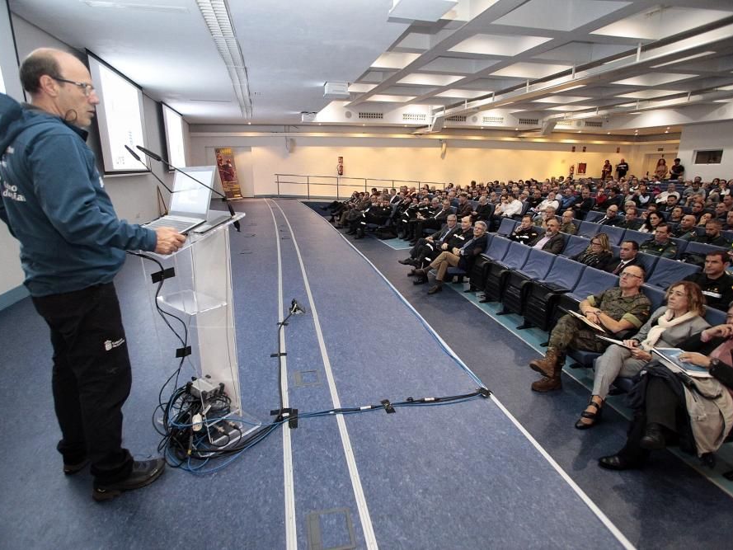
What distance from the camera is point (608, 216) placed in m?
6.92

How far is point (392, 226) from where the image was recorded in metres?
9.13

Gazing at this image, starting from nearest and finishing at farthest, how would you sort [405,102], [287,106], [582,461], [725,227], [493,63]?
[582,461] → [725,227] → [493,63] → [287,106] → [405,102]

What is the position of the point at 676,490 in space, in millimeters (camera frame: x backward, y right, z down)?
(-2011, 1609, 1116)

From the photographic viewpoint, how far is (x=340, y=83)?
8203 mm

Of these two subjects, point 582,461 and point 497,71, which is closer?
point 582,461

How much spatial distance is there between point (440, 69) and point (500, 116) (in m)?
9.33

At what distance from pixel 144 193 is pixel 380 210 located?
5.31 meters

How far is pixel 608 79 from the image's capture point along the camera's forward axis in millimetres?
7969

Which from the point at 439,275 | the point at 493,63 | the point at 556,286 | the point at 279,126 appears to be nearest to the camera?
the point at 556,286

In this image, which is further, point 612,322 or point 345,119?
point 345,119

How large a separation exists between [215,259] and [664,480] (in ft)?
8.67

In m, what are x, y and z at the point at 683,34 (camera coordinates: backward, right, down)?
(-5.88, 4.80, -3.65)

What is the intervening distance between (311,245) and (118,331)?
605cm

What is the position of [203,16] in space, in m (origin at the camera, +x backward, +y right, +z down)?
(-4.35, -1.83, -2.90)

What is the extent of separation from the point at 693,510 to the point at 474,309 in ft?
9.00

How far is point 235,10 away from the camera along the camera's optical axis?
4214mm

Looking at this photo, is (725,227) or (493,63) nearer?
(725,227)

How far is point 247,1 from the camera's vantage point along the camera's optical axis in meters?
3.99

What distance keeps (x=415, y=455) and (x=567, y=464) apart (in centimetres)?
85

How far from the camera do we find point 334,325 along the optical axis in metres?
3.89

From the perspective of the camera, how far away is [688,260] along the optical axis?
4464mm

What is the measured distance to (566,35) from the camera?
5.79 meters
